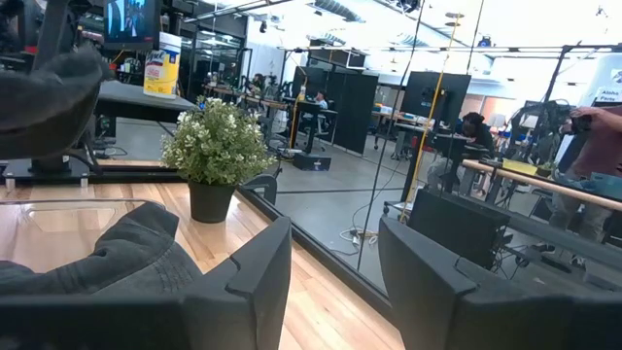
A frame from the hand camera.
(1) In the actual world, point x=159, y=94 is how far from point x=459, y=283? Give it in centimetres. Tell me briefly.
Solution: The distance is about 121 cm.
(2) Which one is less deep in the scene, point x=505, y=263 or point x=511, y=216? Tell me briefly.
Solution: Point x=511, y=216 sits closer.
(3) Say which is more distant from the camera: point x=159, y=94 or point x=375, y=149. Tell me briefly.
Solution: Point x=375, y=149 is deeper.
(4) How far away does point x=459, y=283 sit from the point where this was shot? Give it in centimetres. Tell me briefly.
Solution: It's 6 cm away.
